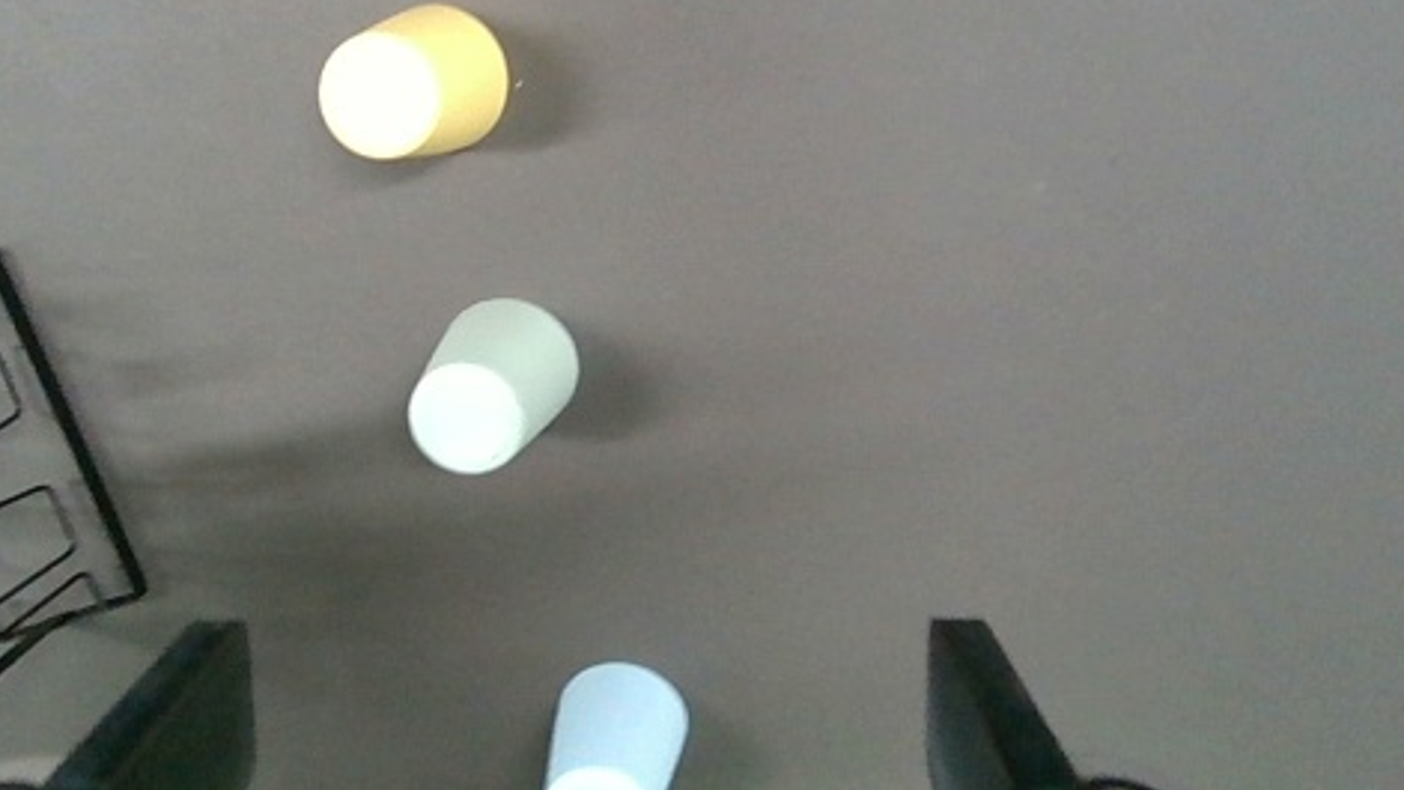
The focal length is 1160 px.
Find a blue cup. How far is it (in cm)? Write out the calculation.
Position in the image: (612, 758)
Opposite edges: (549, 747), (674, 778)
Size in the image = √((674 - 549)² + (778 - 747)²) = 129 px
Real size ≈ 6.9 cm
Distance from the camera = focal length · real size / size in the image = 1160 · 6.9 / 129 = 62.0 cm
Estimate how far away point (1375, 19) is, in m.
0.53
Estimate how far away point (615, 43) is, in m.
0.58
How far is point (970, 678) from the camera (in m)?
0.13
